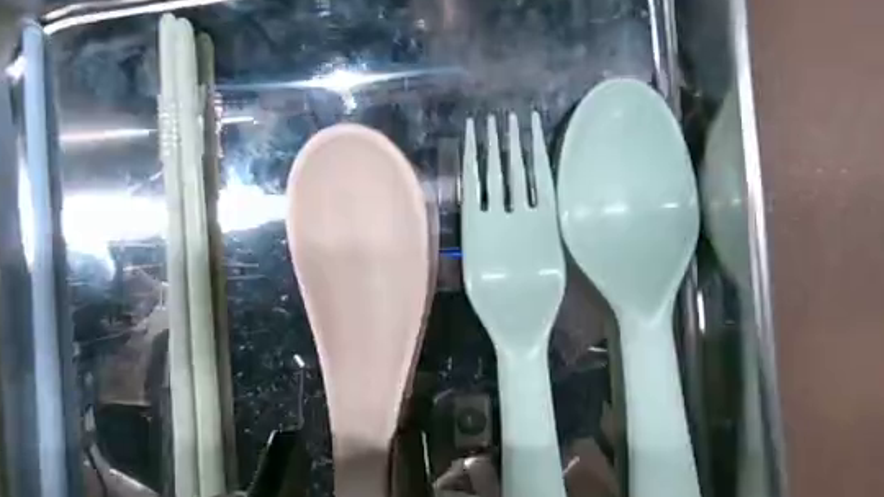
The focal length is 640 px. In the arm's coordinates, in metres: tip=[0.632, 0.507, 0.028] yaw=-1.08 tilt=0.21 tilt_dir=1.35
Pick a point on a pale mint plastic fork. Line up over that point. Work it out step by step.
Pale mint plastic fork: at (511, 275)
Going straight down, the gripper lands at: (352, 458)
Offset right in the image ≈ 0.040 m
Offset up in the image ≈ 0.045 m
Image right, in the arm's axes = (cos(yaw), sin(yaw)) = (cos(-1.08), sin(-1.08)) = (0.471, -0.882)
Image up, in the arm's axes = (-sin(yaw), cos(yaw)) = (0.882, 0.471)
Move = offset right × image right + offset up × image up = 0.040 × (0.471, -0.882) + 0.045 × (0.882, 0.471) = (0.059, -0.014) m
Target = tip + move = (0.632, 0.507) + (0.059, -0.014) = (0.691, 0.493) m
Length of the move = √(0.059² + (-0.014)²) = 0.061 m
Lined up to begin with (within 0.02 m)? 0.061 ≥ 0.02, so no
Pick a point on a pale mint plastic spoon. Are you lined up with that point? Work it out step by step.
Pale mint plastic spoon: at (632, 250)
Going straight down, the gripper lands at: (352, 458)
Offset right in the image ≈ 0.068 m
Offset up in the image ≈ 0.050 m
Image right, in the arm's axes = (cos(yaw), sin(yaw)) = (cos(-1.08), sin(-1.08)) = (0.471, -0.882)
Image up, in the arm's axes = (-sin(yaw), cos(yaw)) = (0.882, 0.471)
Move = offset right × image right + offset up × image up = 0.068 × (0.471, -0.882) + 0.050 × (0.882, 0.471) = (0.076, -0.036) m
Target = tip + move = (0.632, 0.507) + (0.076, -0.036) = (0.708, 0.471) m
Length of the move = √(0.076² + (-0.036)²) = 0.084 m
Lined up (within 0.02 m)? 0.084 ≥ 0.02, so no
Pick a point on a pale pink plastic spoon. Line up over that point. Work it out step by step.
Pale pink plastic spoon: at (360, 275)
Going straight down, the gripper lands at: (352, 458)
Offset right in the image ≈ 0.005 m
Offset up in the image ≈ 0.045 m
Image right, in the arm's axes = (cos(yaw), sin(yaw)) = (cos(-1.08), sin(-1.08)) = (0.471, -0.882)
Image up, in the arm's axes = (-sin(yaw), cos(yaw)) = (0.882, 0.471)
Move = offset right × image right + offset up × image up = 0.005 × (0.471, -0.882) + 0.045 × (0.882, 0.471) = (0.042, 0.017) m
Target = tip + move = (0.632, 0.507) + (0.042, 0.017) = (0.674, 0.524) m
Length of the move = √(0.042² + 0.017²) = 0.045 m
Lined up to begin with (within 0.02 m)? 0.045 ≥ 0.02, so no
